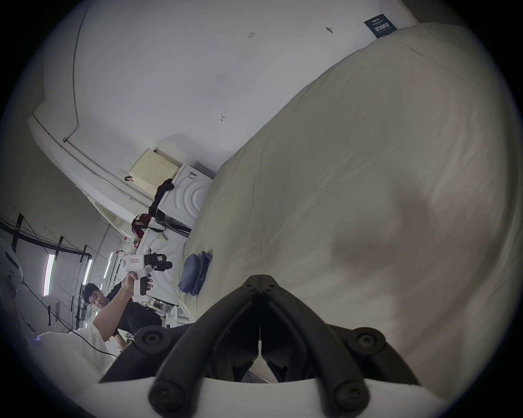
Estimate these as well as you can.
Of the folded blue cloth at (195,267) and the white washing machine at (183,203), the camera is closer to the folded blue cloth.
